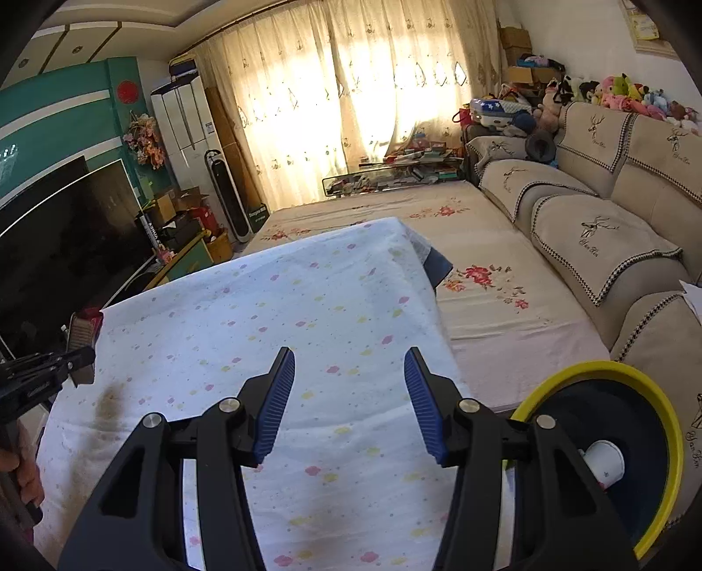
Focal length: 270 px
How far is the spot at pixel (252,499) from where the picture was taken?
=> 12.7cm from the camera.
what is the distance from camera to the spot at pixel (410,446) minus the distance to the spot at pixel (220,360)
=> Approximately -9.6cm.
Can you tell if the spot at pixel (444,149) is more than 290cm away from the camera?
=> no
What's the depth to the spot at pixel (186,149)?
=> Close to 186.9cm.
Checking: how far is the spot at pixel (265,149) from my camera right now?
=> Roughly 235.5cm.
